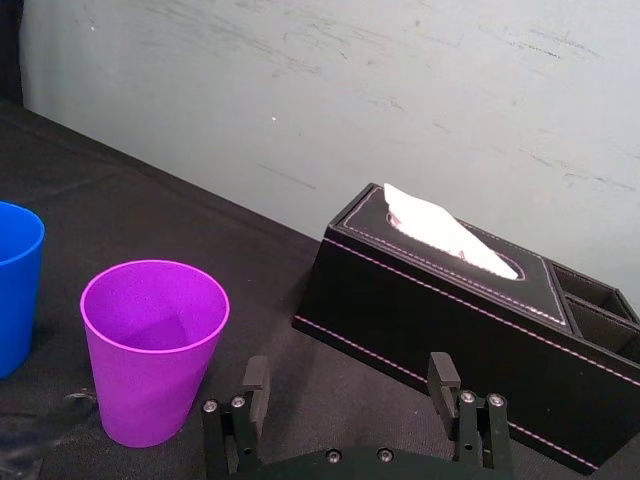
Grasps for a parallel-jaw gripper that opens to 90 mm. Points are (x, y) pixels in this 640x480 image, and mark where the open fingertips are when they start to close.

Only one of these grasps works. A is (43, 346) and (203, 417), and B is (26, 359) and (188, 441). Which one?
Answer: A

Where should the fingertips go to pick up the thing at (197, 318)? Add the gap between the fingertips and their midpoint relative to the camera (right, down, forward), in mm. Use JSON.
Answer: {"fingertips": [[54, 341], [240, 348]], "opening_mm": 85, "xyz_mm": [-83, 49, 193]}

